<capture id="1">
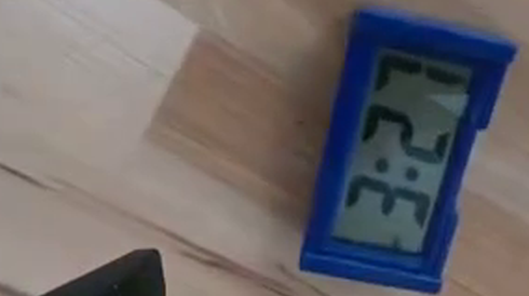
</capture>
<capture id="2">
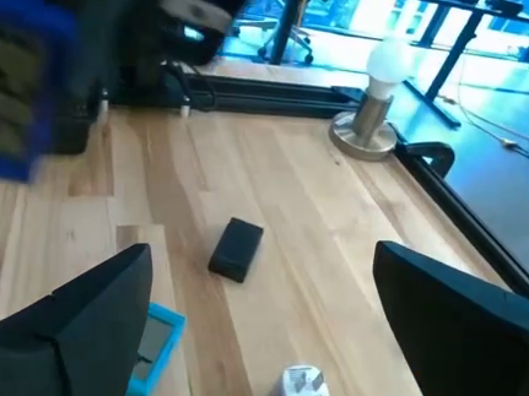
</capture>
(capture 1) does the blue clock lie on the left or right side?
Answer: Right.
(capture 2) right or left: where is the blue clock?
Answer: Left.
